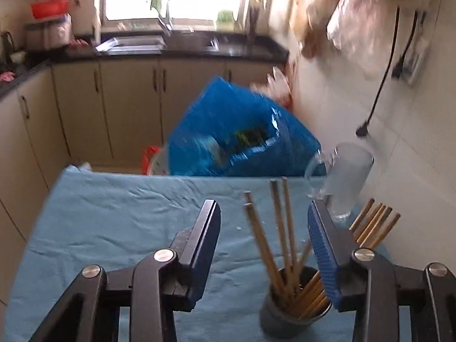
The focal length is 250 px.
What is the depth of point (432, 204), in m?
0.46
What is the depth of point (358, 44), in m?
0.61
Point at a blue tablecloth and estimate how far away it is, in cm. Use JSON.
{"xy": [114, 227], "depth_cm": 39.1}
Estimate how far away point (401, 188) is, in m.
0.56
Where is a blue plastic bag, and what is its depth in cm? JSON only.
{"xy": [238, 128], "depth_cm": 84.5}
